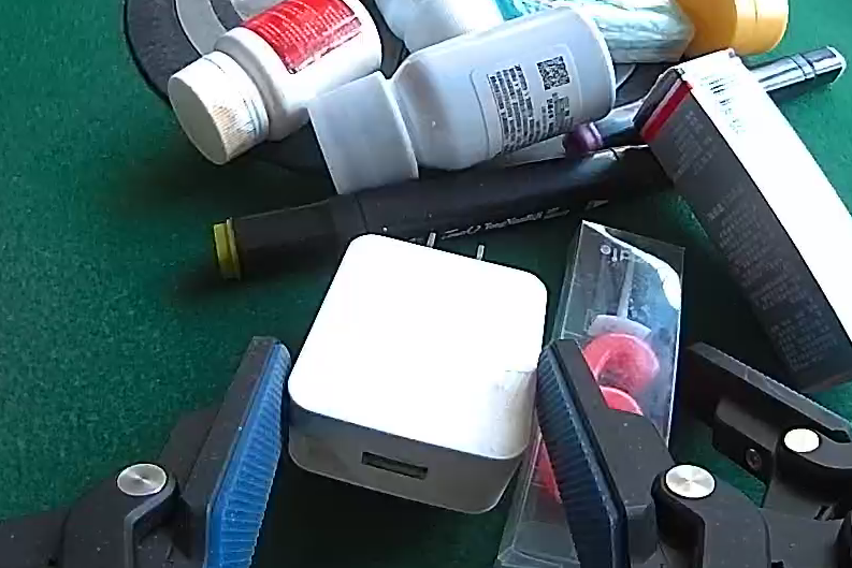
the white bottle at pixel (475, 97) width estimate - 3 centimetres
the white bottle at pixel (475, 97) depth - 16 centimetres
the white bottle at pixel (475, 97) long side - 8 centimetres
